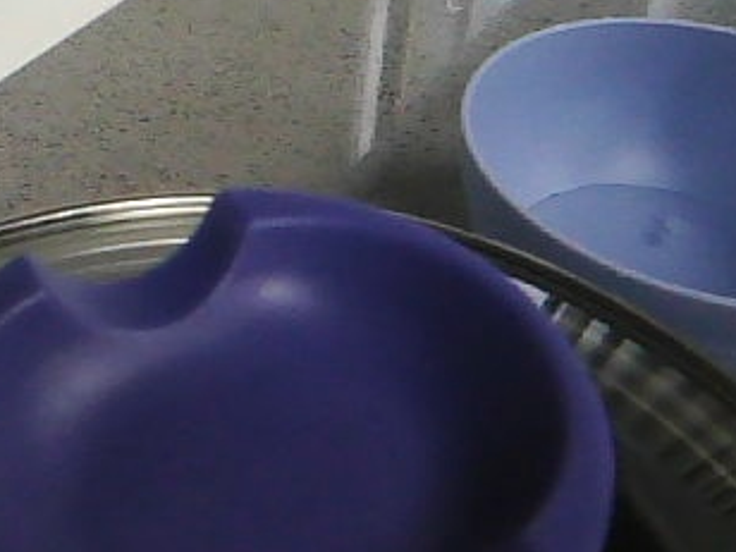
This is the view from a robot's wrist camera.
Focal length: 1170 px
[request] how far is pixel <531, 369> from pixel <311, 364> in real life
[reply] About 2.1 centimetres
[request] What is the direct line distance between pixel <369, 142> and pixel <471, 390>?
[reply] About 35.2 centimetres
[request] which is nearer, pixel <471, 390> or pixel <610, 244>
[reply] Pixel <471, 390>
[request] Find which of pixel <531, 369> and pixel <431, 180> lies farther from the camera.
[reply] Pixel <431, 180>
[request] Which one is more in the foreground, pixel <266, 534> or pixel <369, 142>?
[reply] Pixel <266, 534>
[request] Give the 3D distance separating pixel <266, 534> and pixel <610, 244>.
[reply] About 33.1 centimetres
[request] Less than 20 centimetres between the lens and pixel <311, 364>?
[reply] Yes
